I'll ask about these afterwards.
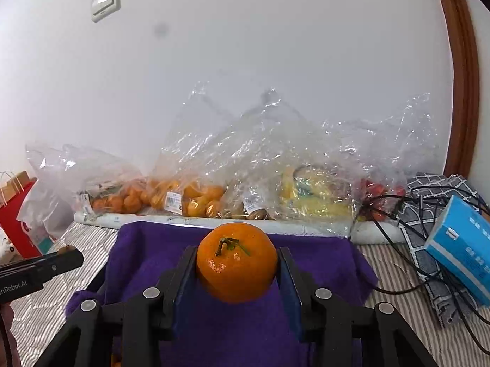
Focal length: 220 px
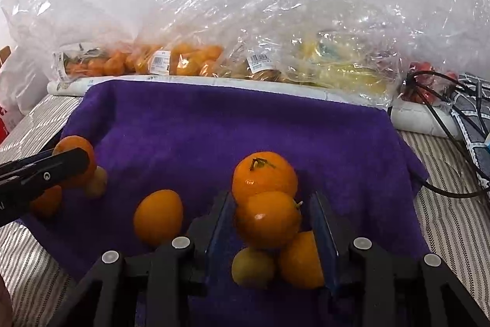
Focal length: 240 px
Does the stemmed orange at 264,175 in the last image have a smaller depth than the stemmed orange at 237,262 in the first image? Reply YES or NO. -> NO
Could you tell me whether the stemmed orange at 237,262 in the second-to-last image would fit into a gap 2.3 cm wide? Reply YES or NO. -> NO
